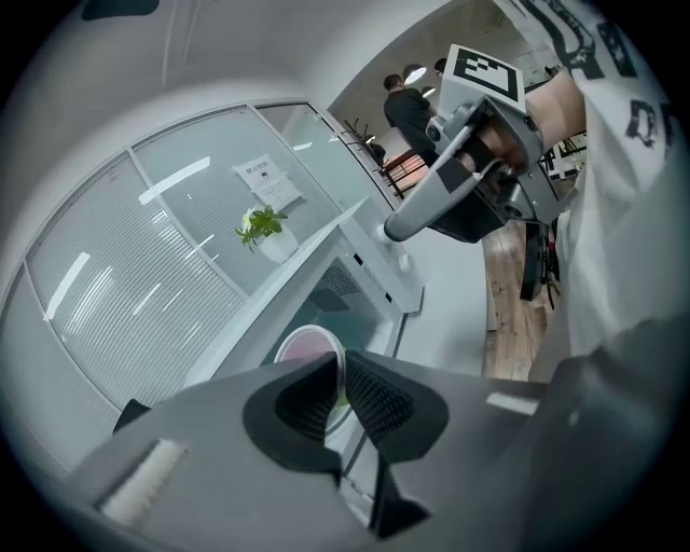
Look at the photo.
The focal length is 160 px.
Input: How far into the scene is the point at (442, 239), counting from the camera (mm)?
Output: Approximately 464 mm.
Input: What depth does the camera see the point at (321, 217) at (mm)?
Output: Approximately 1326 mm.
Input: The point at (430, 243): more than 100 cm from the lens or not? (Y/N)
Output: N.
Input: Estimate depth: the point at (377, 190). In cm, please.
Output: Approximately 204.4 cm.
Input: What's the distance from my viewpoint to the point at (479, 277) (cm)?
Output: Approximately 28.8 cm.
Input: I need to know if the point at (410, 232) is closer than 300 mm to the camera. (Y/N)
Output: Y.
